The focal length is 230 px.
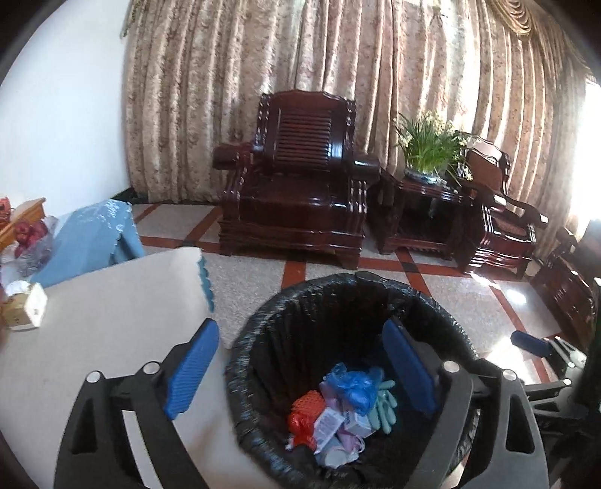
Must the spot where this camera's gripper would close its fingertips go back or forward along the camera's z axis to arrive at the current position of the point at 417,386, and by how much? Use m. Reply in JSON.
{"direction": "back", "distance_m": 0.053}

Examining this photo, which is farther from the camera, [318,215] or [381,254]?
[381,254]

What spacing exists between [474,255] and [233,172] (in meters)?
1.583

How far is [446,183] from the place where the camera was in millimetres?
1343

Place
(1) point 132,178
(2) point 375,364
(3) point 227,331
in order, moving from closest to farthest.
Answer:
(2) point 375,364 < (3) point 227,331 < (1) point 132,178

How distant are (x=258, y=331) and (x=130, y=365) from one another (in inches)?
7.58

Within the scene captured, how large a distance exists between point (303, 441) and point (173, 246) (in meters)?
1.361

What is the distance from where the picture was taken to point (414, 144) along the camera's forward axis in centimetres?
110.7

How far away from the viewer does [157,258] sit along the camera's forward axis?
1.360 ft

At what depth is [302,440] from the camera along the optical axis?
1.020 feet

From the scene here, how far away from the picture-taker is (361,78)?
132.7cm

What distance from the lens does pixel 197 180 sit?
1817 millimetres

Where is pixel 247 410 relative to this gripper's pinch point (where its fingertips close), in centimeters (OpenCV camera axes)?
(-5.2, 11.6, 5.5)

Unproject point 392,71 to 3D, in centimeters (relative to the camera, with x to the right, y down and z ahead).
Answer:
(70.1, -141.4, 123.7)

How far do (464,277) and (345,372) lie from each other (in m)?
1.334

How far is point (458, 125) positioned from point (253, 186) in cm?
179.8

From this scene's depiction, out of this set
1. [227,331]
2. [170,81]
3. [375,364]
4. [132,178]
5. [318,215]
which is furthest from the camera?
[132,178]

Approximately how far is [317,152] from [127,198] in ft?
6.468

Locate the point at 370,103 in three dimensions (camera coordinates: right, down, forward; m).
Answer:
(0.529, -1.151, 1.405)

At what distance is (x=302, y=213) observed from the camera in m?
1.120

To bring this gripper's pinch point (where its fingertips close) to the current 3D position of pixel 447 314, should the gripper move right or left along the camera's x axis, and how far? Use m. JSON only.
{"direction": "right", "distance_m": 0.231}

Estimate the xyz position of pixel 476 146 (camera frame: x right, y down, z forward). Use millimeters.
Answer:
(1533, -958, 1401)

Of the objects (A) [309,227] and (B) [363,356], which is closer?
(B) [363,356]

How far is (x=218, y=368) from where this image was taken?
0.815ft

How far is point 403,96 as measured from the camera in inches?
53.46

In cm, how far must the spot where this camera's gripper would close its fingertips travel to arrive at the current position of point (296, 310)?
20.4

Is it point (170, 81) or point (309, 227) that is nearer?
point (309, 227)
